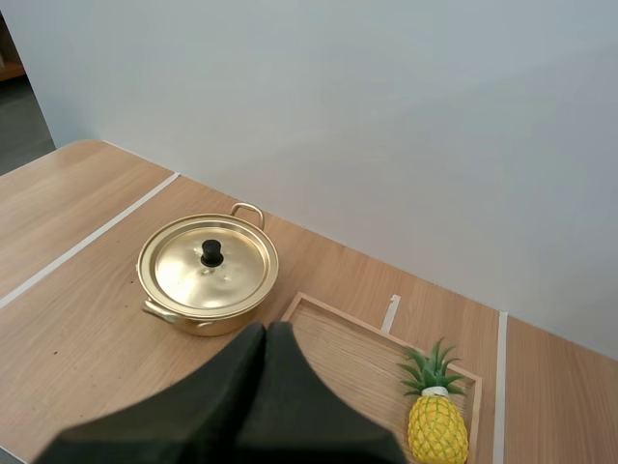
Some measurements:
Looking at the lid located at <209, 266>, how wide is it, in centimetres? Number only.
16.7
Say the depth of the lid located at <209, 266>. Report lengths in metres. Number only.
0.458
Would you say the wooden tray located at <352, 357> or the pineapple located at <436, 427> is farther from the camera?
wooden tray
